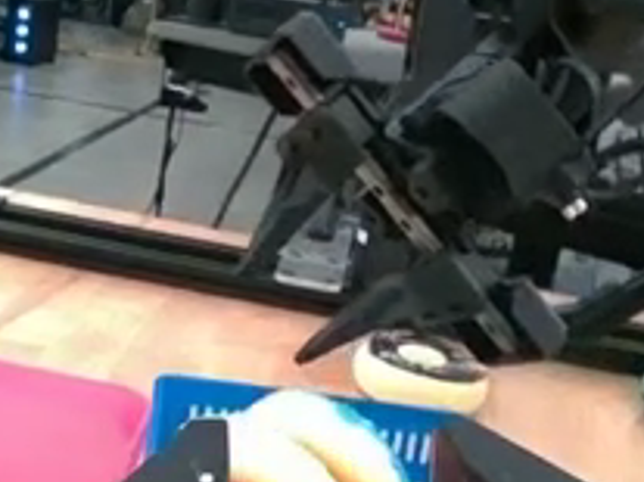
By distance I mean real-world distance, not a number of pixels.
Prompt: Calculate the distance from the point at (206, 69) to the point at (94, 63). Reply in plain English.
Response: Best guess: 4203 mm.

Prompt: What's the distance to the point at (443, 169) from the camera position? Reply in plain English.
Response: Maybe 432 mm.

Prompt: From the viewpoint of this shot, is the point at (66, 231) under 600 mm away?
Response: No.

